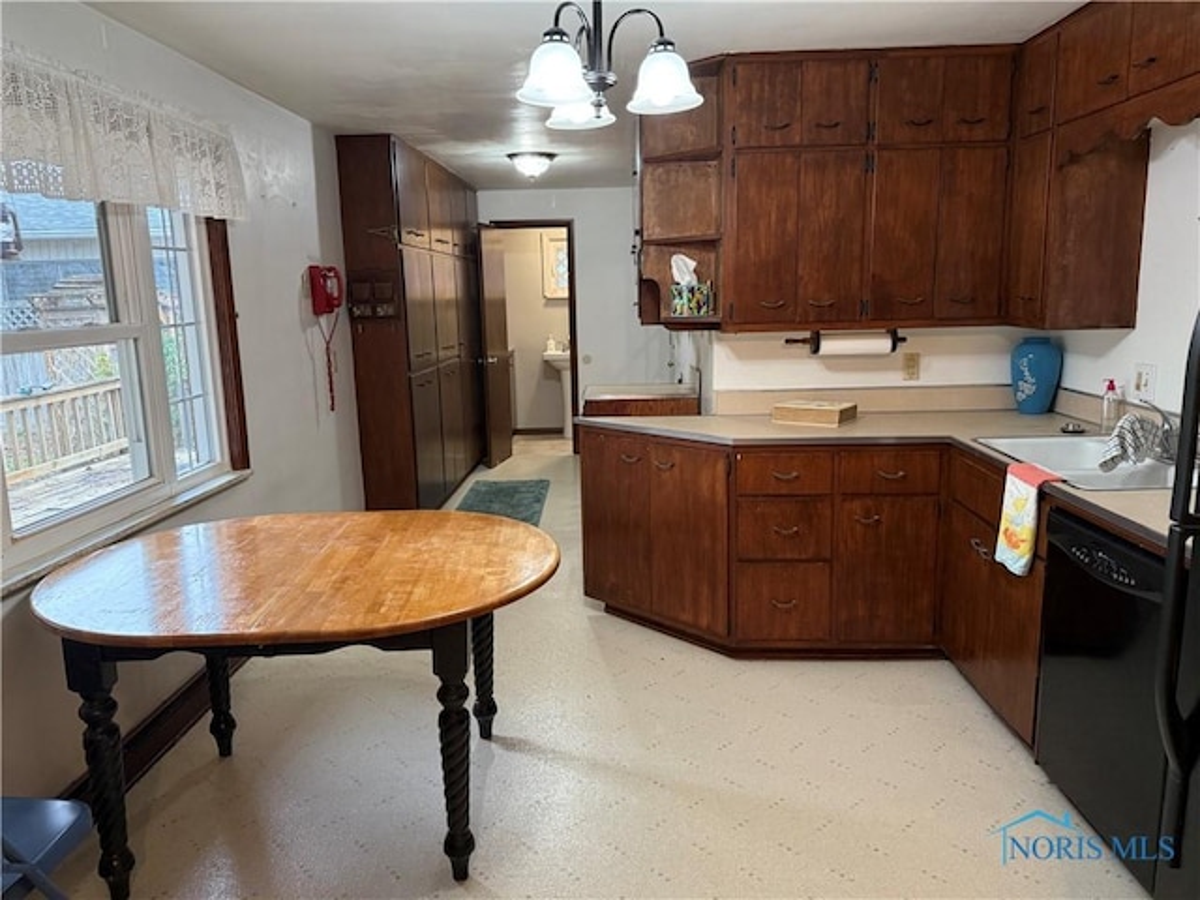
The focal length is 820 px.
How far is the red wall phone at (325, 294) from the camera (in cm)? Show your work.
Edges: (325, 265), (325, 316)
Actual size across the view ≈ 25.9 cm
Size in the image = 316 - 265 = 51 px
Depth = focal length · actual size / size in the image = 820 · 25.9 / 51 = 416.4 cm
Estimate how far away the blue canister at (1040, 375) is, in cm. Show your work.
Edges: (1036, 336), (1036, 414)
Actual size across the view ≈ 32.9 cm
Size in the image = 414 - 336 = 78 px
Depth = focal length · actual size / size in the image = 820 · 32.9 / 78 = 345.9 cm
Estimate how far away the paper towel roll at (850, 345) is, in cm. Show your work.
Edges: (810, 344), (899, 344)
Actual size across the view ≈ 38.2 cm
Size in the image = 899 - 810 = 89 px
Depth = focal length · actual size / size in the image = 820 · 38.2 / 89 = 352.0 cm
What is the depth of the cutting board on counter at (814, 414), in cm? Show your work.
Edges: (770, 414), (857, 414)
Actual size across the view ≈ 34.6 cm
Size in the image = 857 - 770 = 87 px
Depth = focal length · actual size / size in the image = 820 · 34.6 / 87 = 326.1 cm
